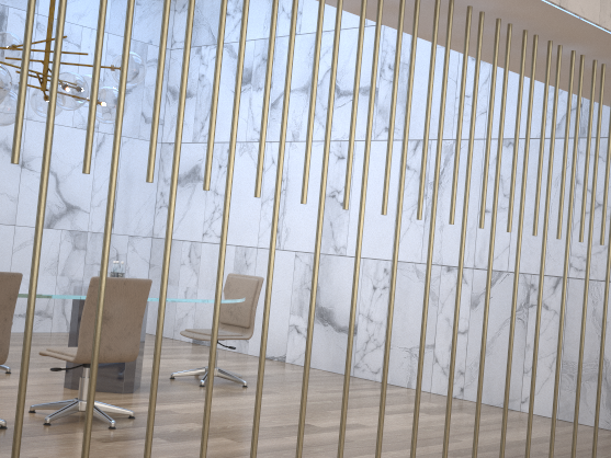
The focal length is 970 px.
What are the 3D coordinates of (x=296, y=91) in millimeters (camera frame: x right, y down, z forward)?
(-101, -1584, 11146)

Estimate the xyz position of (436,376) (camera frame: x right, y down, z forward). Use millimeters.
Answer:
(1272, 1436, 9528)

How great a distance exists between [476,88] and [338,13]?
970 mm

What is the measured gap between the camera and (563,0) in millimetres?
4397

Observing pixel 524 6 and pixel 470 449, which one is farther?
pixel 470 449

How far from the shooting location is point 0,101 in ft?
22.4

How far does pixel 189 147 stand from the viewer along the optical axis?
40.7 feet

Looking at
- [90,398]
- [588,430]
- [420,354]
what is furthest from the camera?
[588,430]

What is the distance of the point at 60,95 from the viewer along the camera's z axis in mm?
6919

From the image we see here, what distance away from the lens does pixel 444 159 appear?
965 centimetres

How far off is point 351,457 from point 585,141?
12.9 feet

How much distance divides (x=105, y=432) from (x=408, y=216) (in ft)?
14.8

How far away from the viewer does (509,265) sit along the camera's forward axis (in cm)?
906

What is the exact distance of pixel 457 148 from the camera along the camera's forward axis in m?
4.33

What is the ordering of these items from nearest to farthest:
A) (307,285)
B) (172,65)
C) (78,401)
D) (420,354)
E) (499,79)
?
1. (420,354)
2. (78,401)
3. (499,79)
4. (307,285)
5. (172,65)

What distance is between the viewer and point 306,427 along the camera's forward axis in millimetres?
7113

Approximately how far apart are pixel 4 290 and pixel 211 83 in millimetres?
6724

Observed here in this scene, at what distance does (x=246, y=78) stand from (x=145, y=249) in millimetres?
2674

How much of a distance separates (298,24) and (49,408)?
19.7 feet

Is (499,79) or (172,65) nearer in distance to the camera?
(499,79)

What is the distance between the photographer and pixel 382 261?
33.1 feet

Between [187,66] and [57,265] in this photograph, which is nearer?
[187,66]

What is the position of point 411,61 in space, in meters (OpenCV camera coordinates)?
(0.45, -0.70, 4.06)
